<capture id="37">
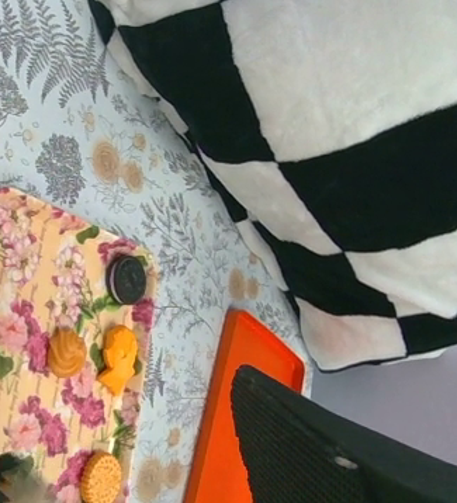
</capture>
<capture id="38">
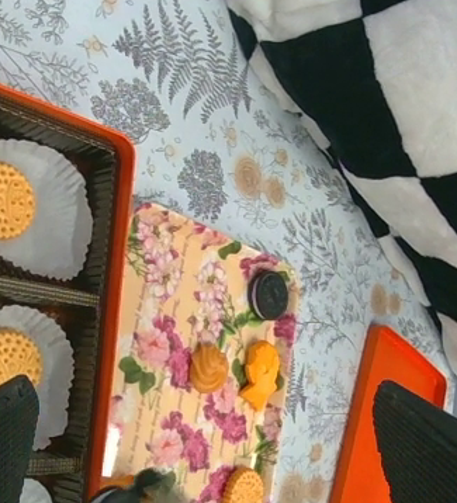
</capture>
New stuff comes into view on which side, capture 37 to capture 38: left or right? Left
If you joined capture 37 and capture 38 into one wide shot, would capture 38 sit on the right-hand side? No
